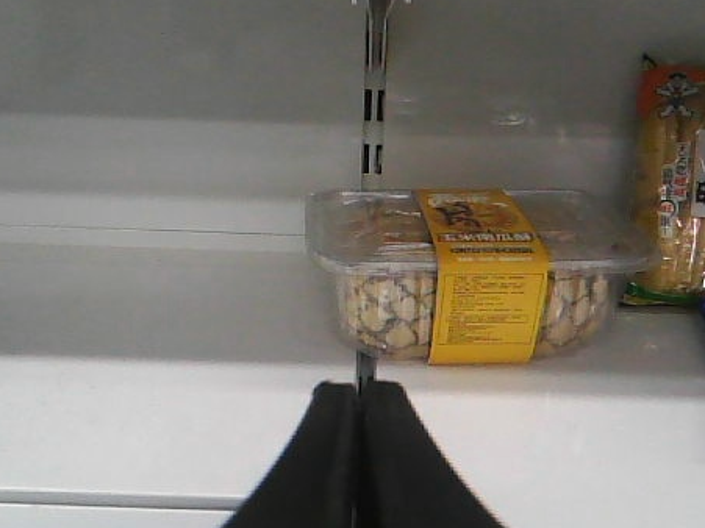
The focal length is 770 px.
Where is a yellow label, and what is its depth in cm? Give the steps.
Position in the image: (488, 246)
Edges: (437, 278), (548, 269)
Size in the image = √((548 - 437)² + (278 - 269)²) = 111 px
True size ≈ 7.3 cm
Depth = focal length × true size / size in the image = 770 × 7.3 / 111 = 50.6 cm
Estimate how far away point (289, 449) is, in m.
0.094
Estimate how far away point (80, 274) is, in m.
0.682
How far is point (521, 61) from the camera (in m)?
0.657
